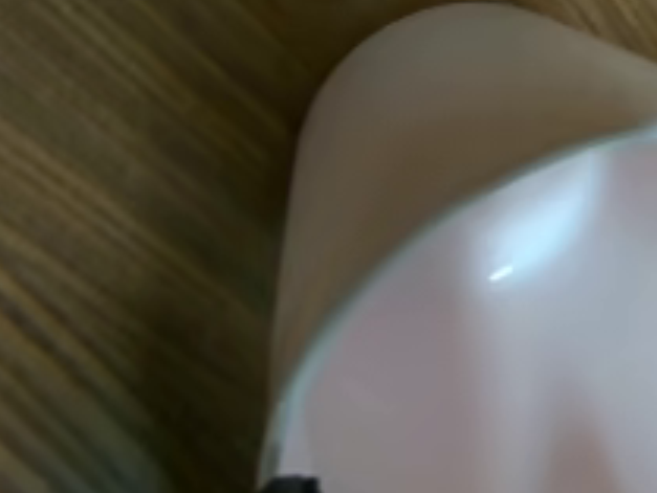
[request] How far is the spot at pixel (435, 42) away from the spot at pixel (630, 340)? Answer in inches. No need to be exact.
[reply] around 2 in
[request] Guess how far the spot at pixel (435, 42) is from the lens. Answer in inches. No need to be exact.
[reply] around 6 in
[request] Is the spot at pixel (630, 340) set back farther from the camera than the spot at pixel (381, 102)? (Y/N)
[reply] Y
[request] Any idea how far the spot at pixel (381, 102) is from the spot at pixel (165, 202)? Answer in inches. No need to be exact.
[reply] around 2 in
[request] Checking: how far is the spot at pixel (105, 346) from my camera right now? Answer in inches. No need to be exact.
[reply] around 7 in
